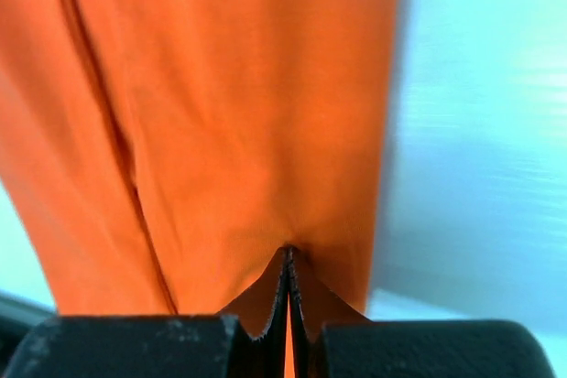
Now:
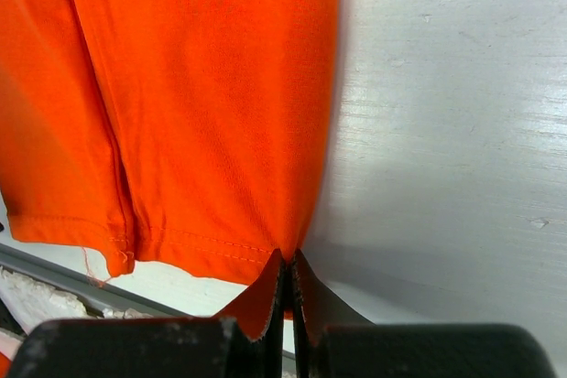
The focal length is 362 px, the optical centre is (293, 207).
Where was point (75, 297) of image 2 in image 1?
hidden
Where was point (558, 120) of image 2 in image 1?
out of view
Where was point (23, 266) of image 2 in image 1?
hidden
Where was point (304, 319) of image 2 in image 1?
on the gripper
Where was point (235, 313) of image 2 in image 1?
on the gripper
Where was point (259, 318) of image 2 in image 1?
on the gripper
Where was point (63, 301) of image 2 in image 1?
hidden
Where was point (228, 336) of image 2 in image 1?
on the gripper
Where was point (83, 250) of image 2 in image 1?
hidden
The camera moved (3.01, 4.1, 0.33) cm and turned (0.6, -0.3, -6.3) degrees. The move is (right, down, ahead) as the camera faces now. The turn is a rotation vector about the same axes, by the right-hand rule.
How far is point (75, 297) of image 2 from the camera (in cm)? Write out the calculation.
Match in image 1: hidden, so can't triangulate
Depth by eye ~ 25.4 cm
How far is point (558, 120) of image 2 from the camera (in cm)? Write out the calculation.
Match in image 1: out of view, so can't triangulate
Depth by eye ~ 9.0 cm
